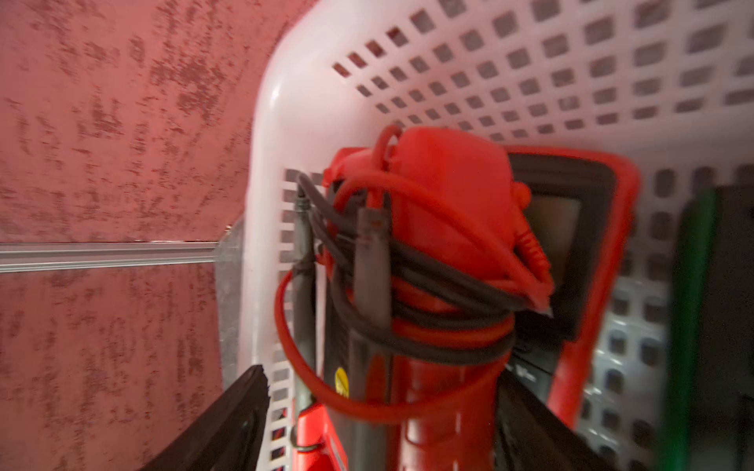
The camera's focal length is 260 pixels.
To push the red multimeter at [582, 183] off the nearer of the photo's left and right edges, which side of it do I poke, right or left?
(a) right (b) left
b
When the basket at [629, 79] is dragged toward the photo's centre, which side of it trails, right or left?
(a) right (b) left
a
